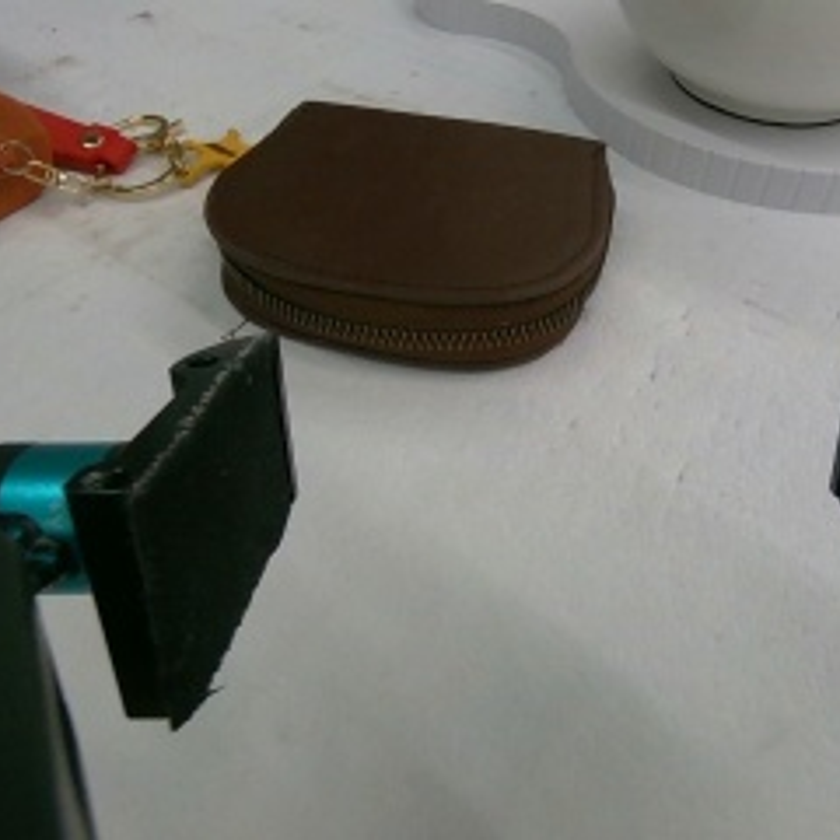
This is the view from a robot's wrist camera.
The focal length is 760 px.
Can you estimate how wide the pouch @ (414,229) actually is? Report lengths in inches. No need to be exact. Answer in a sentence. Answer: To fit around the pouch @ (414,229), the fingers should spread 4 in.
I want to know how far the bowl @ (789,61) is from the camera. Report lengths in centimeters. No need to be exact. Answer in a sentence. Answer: Seen from the camera, the bowl @ (789,61) lies at a depth of 23 cm.
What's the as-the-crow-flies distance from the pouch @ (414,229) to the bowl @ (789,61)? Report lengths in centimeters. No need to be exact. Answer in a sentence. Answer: distance from the pouch @ (414,229) to the bowl @ (789,61) is roughly 13 cm
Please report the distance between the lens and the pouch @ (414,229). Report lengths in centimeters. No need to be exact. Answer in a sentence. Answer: The pouch @ (414,229) appears at a camera distance of 19 cm.
